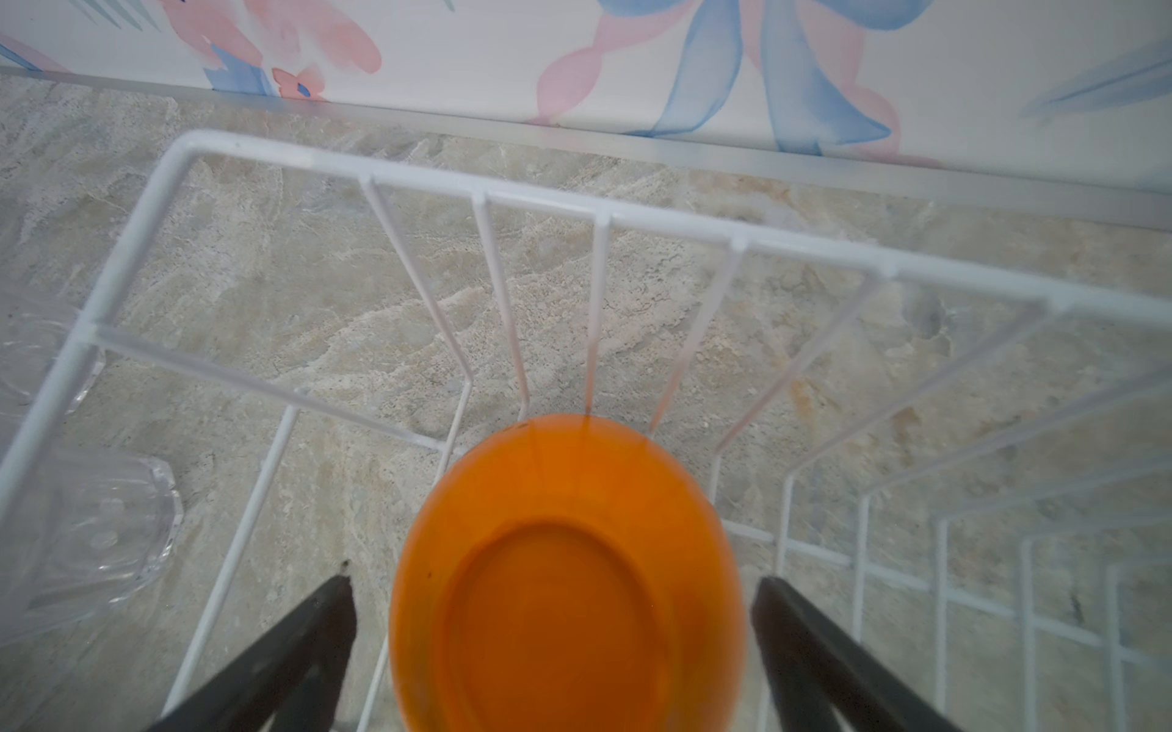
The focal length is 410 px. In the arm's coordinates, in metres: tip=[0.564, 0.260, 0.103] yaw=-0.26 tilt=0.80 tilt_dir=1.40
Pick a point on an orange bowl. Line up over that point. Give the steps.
Orange bowl: at (567, 613)
Spot straight below the gripper: (550, 598)
Error right in the image ≈ 0.004 m
Error up in the image ≈ -0.003 m
Image right, in the arm's axes = (cos(yaw), sin(yaw)) = (cos(-0.26), sin(-0.26)) = (0.966, -0.257)
Image up, in the arm's axes = (-sin(yaw), cos(yaw)) = (0.257, 0.966)
Move = error right * image right + error up * image up = 0.004 * (0.966, -0.257) + (-0.003) * (0.257, 0.966) = (0.003, -0.004) m
Target = tip + move = (0.564, 0.260) + (0.003, -0.004) = (0.567, 0.256) m
Distance to move = sqrt(0.003^2 + (-0.004)^2) = 0.005 m
Already lined up (within 0.02 m)? 0.005 < 0.02, so yes
